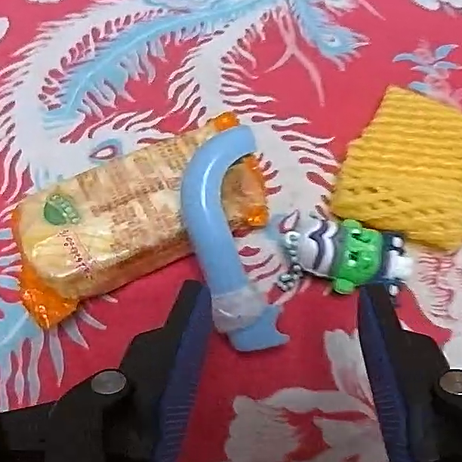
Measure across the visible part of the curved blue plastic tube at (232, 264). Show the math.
Real size ≈ 7.0 cm
Opposite edges: (211, 137), (247, 350)
Size in pixels = √((247 − 211)² + (350 − 137)²) = 216 px
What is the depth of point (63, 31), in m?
0.233
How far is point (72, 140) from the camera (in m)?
0.191
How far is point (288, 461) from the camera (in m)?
0.130
